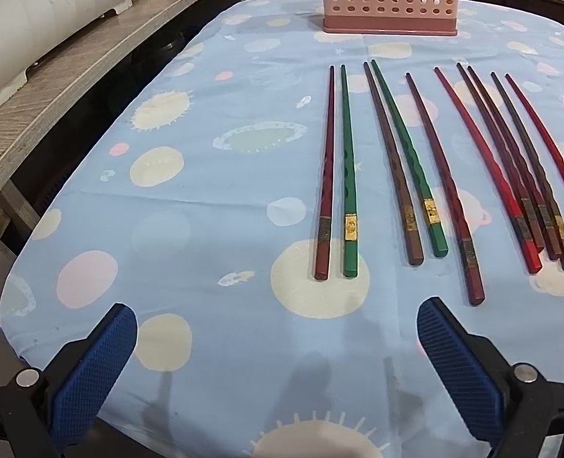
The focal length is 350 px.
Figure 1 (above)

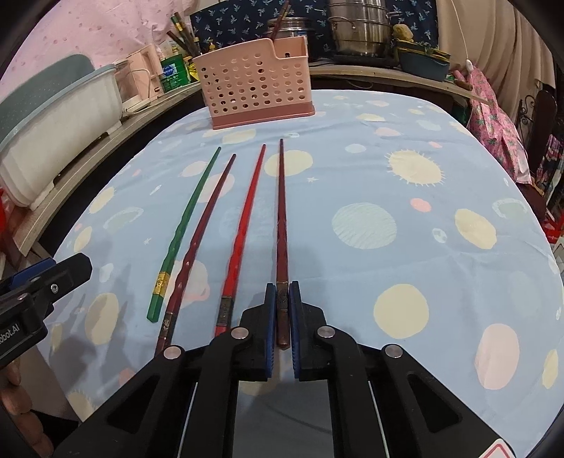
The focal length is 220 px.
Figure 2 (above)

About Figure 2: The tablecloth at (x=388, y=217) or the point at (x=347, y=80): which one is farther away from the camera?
The point at (x=347, y=80)
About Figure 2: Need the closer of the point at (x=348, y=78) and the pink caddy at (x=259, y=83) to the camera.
The pink caddy at (x=259, y=83)
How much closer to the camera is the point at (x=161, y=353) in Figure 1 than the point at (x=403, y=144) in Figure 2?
0.056 metres
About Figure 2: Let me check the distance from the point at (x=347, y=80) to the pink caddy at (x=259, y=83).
0.532 metres
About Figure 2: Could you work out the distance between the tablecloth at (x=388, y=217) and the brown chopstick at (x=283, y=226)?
0.083 metres
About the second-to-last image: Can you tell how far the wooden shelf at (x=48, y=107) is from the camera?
0.240 metres
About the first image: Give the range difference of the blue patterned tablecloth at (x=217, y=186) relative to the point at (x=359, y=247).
0.045 metres
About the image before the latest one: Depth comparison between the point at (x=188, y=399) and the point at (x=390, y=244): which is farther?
The point at (x=390, y=244)
